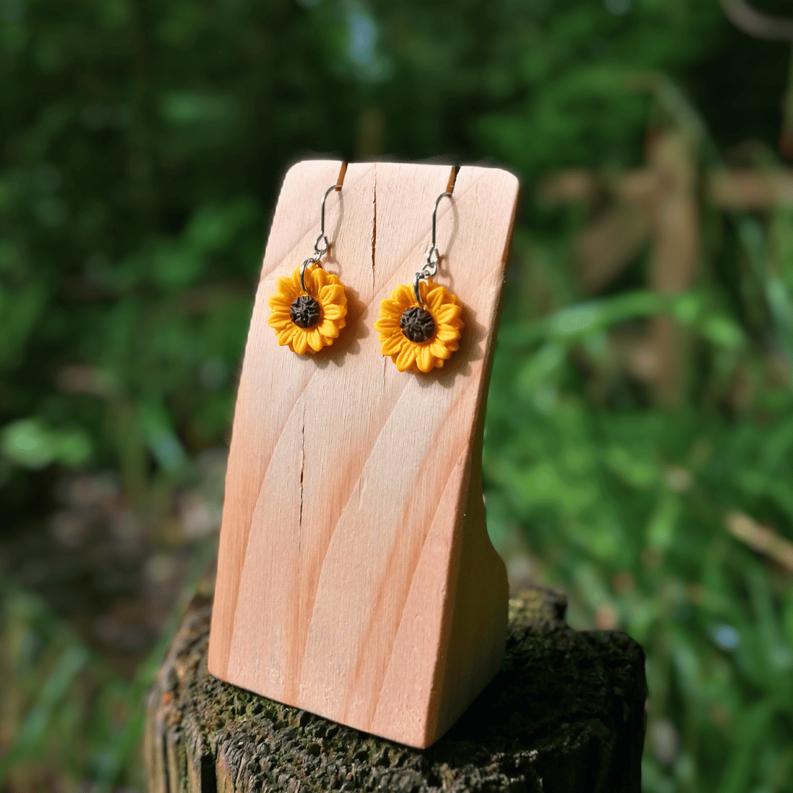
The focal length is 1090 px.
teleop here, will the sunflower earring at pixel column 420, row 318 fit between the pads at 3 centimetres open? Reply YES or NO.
YES
